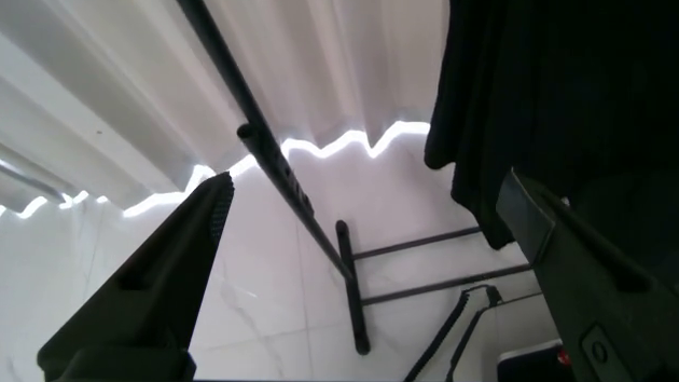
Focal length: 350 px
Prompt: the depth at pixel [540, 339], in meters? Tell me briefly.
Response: Its depth is about 0.924 m.

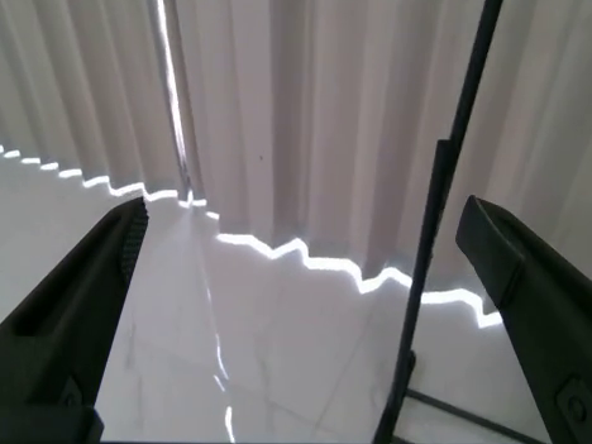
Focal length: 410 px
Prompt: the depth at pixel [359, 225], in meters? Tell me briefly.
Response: Its depth is about 1.342 m.

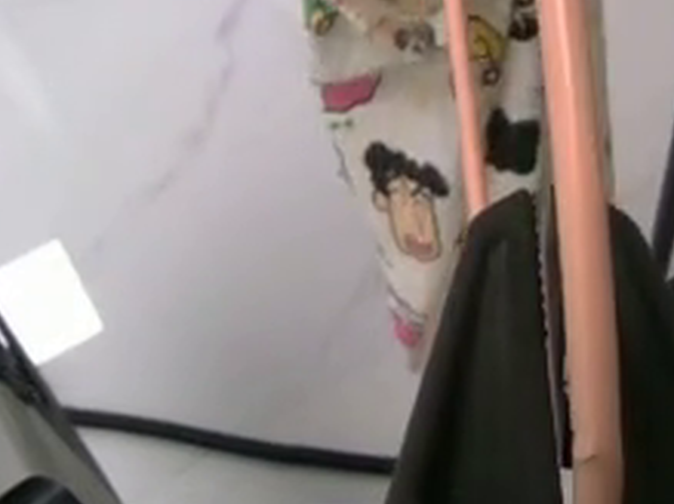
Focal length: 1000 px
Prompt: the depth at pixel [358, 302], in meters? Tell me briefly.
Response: Its depth is about 1.197 m.

